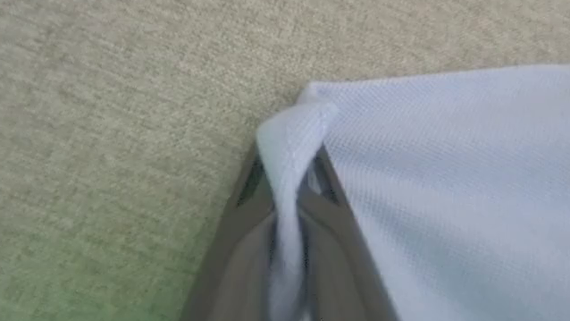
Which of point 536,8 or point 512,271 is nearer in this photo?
point 512,271

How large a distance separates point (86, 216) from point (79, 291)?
0.57 inches

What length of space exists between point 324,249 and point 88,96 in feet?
0.20

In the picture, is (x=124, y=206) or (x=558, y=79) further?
(x=558, y=79)

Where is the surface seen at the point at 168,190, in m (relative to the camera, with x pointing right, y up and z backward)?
(-0.025, -0.006, -0.096)

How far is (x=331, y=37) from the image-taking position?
0.11 metres

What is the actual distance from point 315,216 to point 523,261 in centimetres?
6.1

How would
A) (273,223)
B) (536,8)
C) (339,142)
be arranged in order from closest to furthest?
(273,223) < (339,142) < (536,8)

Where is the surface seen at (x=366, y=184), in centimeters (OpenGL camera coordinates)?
(1.9, -0.5, -10.3)

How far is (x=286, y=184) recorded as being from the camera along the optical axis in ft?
0.26

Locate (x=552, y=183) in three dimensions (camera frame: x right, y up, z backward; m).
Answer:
(0.068, -0.006, -0.113)

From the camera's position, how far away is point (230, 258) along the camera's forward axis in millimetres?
69

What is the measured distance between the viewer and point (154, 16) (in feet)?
0.33

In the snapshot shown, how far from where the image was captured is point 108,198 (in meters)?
0.09

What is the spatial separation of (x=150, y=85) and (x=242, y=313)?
57 mm

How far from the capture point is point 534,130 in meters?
0.11

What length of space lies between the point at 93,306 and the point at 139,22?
6.3cm

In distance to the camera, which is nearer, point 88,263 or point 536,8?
point 88,263

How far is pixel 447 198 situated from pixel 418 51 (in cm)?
4.1

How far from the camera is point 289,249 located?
0.08 metres

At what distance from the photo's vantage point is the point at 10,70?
0.09 m

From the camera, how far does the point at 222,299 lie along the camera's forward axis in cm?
6.3

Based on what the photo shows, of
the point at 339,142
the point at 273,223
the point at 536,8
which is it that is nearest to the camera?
the point at 273,223
